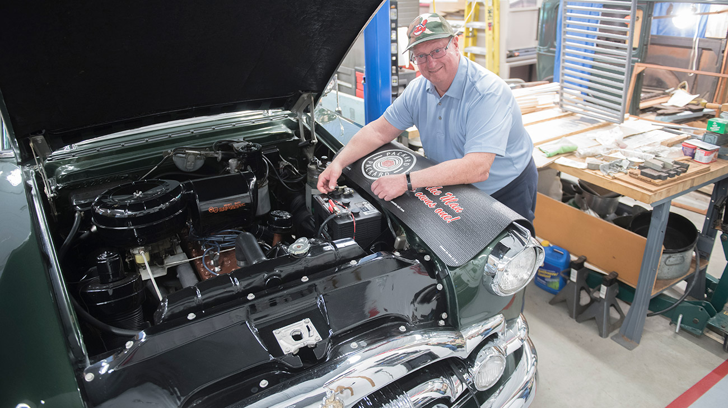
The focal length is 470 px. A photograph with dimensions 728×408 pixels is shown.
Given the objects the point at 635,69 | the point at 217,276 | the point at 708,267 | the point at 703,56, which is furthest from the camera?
the point at 703,56

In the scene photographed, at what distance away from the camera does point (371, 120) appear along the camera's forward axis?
3023 millimetres

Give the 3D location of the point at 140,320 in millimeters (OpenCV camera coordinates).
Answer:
(-658, 344, 1390)

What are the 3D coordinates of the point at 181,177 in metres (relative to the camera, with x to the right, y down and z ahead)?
(-0.75, -0.11, 1.94)

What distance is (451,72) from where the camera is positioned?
1944mm

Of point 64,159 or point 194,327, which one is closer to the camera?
point 194,327

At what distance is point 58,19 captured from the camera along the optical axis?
1.14 meters

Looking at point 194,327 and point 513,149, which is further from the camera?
point 513,149

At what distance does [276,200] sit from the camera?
6.81 feet

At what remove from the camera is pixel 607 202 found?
2982 mm

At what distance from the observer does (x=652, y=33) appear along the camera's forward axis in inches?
215

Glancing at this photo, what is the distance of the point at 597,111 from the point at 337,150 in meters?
1.87

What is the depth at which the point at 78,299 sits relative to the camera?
54.1 inches

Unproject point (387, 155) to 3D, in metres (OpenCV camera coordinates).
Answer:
(0.10, -0.21, 2.02)

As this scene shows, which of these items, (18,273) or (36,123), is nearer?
(18,273)

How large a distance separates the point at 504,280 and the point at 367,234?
1.59ft

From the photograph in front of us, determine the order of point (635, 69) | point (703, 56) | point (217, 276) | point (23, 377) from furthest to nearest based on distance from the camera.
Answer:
point (703, 56) → point (635, 69) → point (217, 276) → point (23, 377)

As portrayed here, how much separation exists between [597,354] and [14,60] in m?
2.62

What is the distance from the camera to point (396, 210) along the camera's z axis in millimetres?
1655

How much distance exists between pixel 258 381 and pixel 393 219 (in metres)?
0.74

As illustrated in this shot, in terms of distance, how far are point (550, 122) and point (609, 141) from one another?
503 millimetres

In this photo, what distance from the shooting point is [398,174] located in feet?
5.83

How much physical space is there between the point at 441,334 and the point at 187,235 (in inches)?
38.7
